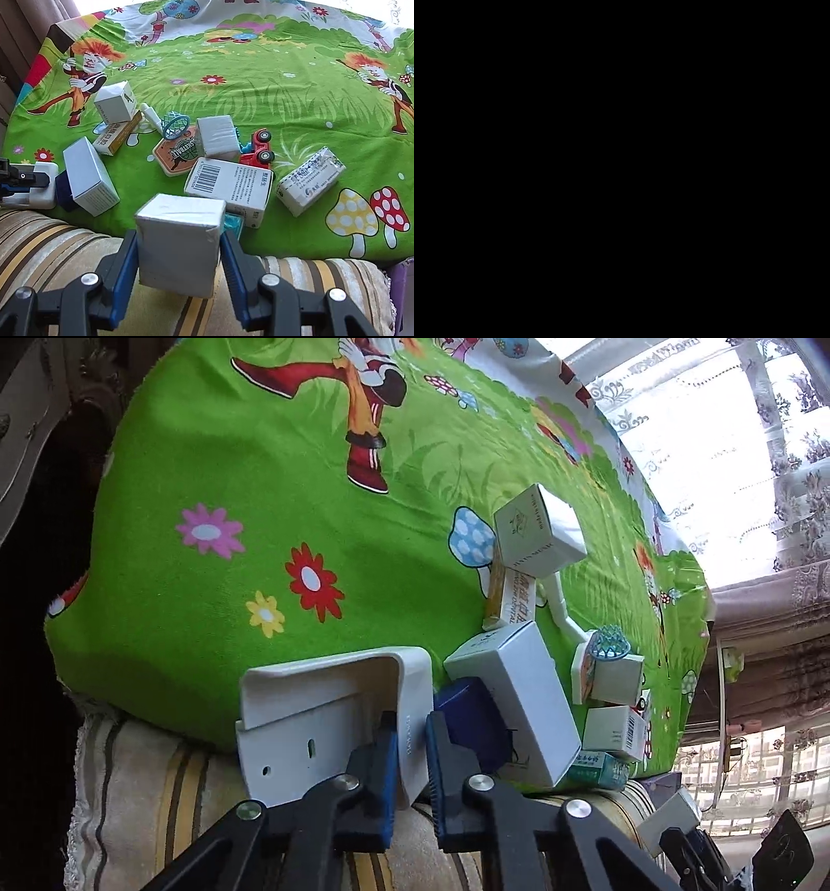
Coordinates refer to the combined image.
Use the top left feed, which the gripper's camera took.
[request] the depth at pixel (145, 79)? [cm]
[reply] 38.0
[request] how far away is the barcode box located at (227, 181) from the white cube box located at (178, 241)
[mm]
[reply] 101
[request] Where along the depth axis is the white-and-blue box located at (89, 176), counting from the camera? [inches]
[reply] 8.3
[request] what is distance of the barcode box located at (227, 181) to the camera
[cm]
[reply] 19.3
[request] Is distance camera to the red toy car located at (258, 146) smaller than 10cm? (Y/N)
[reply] N.
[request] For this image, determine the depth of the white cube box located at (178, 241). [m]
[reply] 0.098
